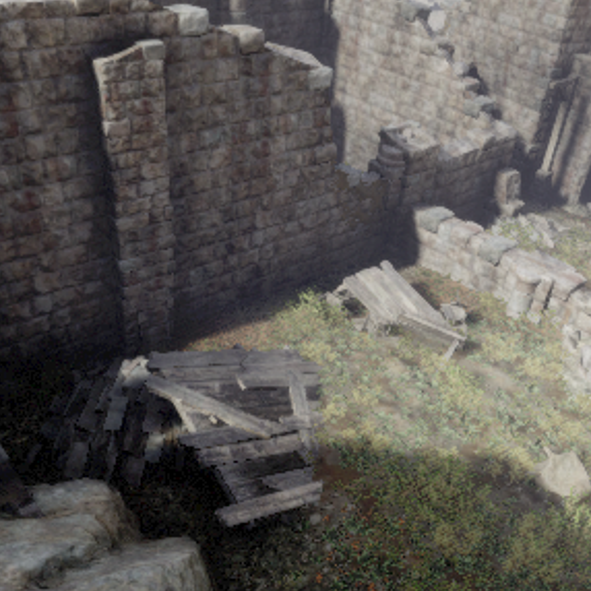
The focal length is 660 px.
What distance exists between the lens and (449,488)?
11703mm

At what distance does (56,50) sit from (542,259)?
1288 centimetres

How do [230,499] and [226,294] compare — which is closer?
[230,499]

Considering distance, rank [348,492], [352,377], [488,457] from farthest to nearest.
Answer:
[352,377] > [488,457] > [348,492]

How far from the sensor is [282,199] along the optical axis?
1756 cm

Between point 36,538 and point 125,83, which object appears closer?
point 36,538

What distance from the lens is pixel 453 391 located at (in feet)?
47.5

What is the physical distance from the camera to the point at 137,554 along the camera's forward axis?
30.0 ft

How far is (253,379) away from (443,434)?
4.16m

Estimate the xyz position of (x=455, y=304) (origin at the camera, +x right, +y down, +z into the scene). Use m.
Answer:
(4.18, 0.31, 17.14)

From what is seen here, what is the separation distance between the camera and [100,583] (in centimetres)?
798

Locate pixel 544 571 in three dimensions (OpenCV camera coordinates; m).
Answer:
(4.12, 4.58, 10.37)

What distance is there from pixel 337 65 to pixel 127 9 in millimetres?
16518

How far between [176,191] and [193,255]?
1.76m

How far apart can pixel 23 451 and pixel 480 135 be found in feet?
55.8

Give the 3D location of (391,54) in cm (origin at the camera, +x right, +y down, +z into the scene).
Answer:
(364, -885, 2583)

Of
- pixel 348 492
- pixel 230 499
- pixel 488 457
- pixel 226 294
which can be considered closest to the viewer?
pixel 230 499

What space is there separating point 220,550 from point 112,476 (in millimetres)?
2679

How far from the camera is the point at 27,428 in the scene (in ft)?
44.0

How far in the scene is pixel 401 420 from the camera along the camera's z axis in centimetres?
1398

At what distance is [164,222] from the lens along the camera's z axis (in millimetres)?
14932

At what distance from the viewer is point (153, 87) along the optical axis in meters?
13.4

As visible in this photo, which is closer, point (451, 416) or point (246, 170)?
point (451, 416)
